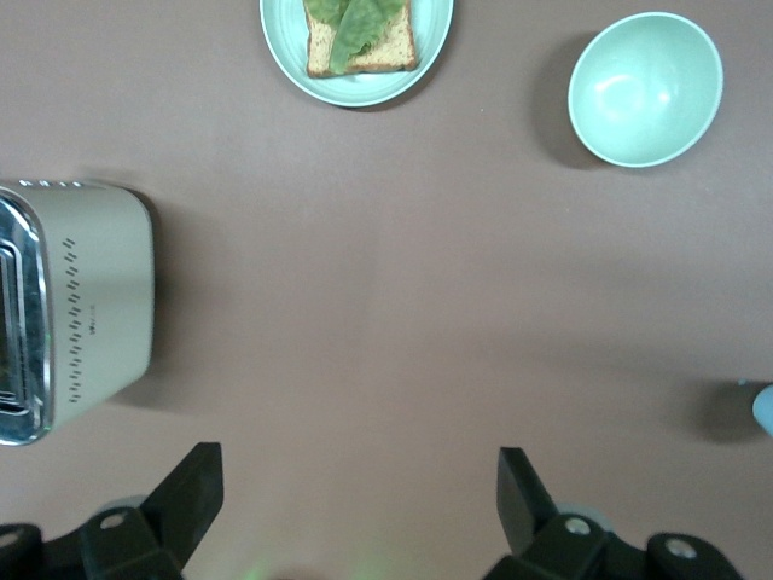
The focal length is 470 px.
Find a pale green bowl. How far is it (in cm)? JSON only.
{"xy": [645, 85], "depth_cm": 46.5}
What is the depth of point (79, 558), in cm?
9.9
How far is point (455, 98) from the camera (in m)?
0.501
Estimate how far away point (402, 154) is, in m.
0.520
